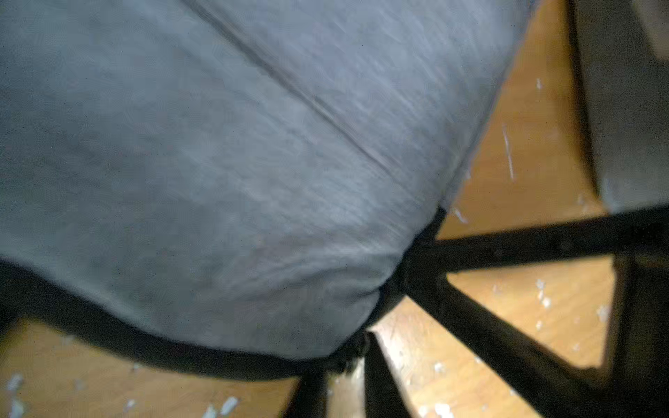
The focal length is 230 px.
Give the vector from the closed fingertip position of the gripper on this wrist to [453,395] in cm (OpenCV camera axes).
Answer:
(5.7, 3.5, 1.8)

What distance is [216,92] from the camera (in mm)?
77

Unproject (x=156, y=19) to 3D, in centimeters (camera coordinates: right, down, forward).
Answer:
(-5.6, -5.5, 7.3)

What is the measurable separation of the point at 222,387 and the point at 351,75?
0.389 feet

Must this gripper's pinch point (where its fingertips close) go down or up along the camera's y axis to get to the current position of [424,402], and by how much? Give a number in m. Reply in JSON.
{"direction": "down", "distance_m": 0.035}

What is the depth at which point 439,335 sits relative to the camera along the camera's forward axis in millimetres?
113

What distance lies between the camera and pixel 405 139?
0.096 metres

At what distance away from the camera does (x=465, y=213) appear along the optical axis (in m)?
0.118

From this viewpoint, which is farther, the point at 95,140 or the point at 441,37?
the point at 441,37

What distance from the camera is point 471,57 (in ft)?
0.366

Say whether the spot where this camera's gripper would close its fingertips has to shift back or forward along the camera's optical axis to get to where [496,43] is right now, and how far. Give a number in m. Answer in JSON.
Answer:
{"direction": "forward", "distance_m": 0.024}

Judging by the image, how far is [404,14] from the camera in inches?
3.63

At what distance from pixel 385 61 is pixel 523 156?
3.91 inches

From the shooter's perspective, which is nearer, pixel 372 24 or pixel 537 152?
pixel 372 24

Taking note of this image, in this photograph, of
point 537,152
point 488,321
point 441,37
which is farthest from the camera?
point 537,152

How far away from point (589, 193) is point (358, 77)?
6.47 inches

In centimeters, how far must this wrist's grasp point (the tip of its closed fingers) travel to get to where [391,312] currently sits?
2.8

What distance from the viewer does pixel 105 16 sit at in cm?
7.0

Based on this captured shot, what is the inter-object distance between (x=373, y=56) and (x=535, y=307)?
0.494 ft

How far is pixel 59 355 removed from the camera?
2.99 inches

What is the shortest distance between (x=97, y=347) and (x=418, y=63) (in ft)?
0.499

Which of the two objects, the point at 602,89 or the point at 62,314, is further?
the point at 602,89

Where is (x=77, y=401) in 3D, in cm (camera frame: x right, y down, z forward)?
(-8.5, 6.0, 7.7)

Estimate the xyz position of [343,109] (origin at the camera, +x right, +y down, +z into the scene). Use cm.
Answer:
(0.2, -3.3, 8.5)

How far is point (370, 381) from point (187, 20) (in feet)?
0.395

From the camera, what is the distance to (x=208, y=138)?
77 millimetres

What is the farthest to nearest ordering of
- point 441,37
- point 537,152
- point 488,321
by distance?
point 537,152 → point 441,37 → point 488,321
